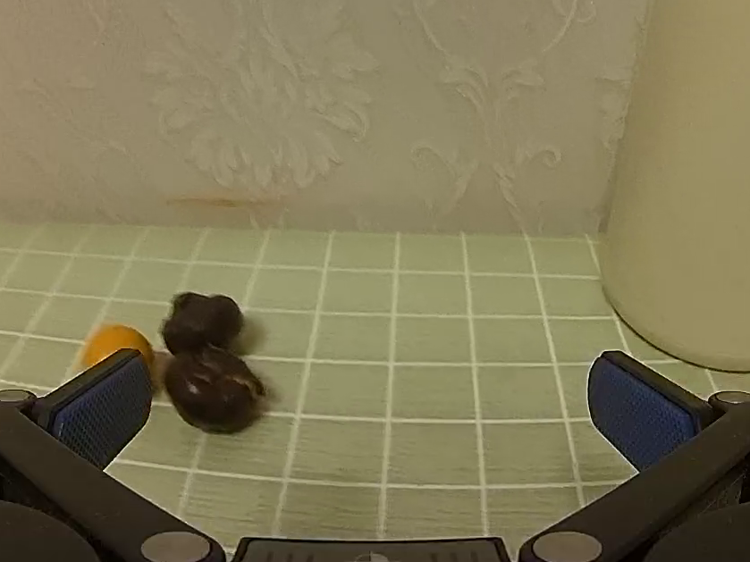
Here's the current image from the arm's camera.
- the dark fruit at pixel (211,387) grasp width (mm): 41
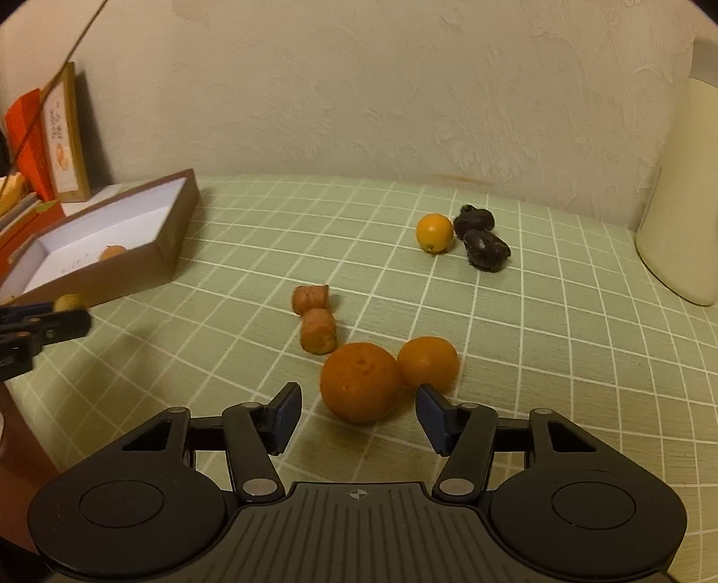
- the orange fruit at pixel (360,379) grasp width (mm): 41
